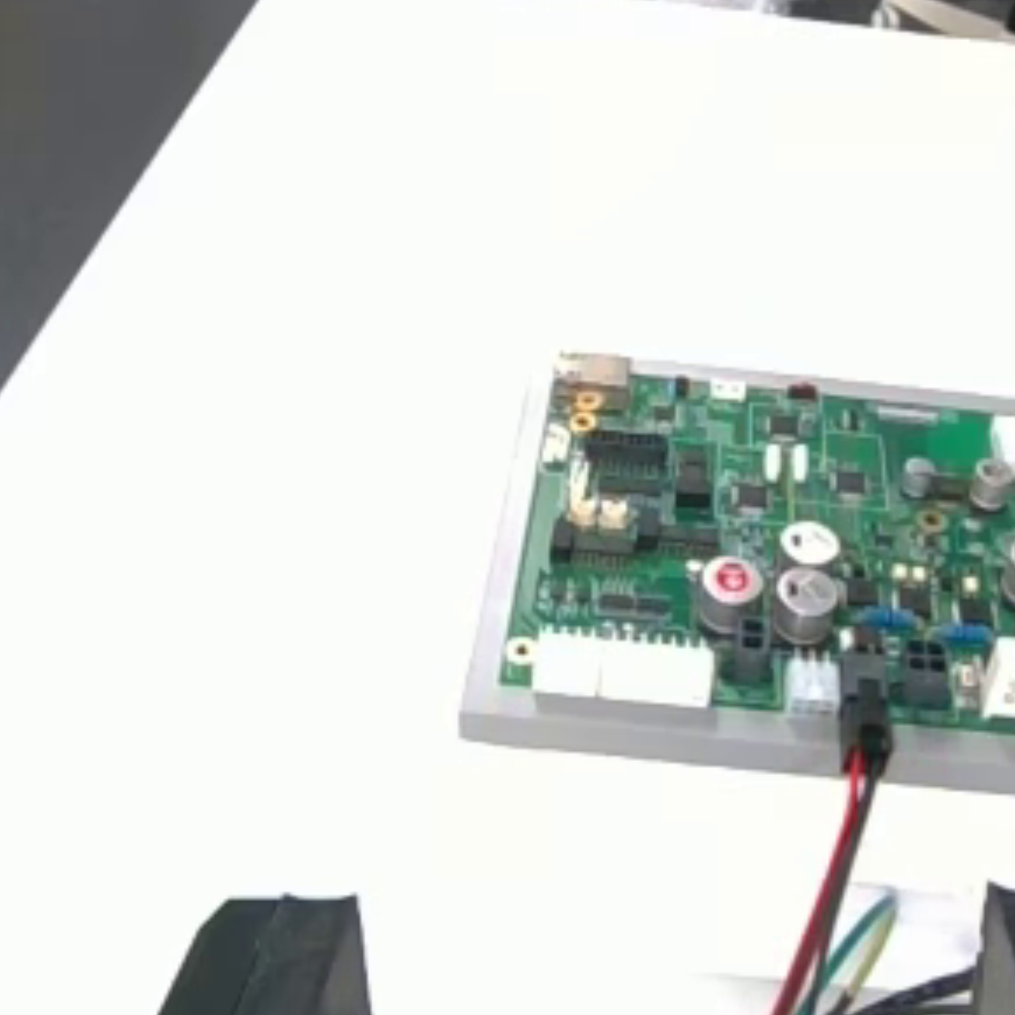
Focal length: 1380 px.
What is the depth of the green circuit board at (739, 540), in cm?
45.1
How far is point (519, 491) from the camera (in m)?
0.453
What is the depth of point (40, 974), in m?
0.449
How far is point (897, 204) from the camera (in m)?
0.887
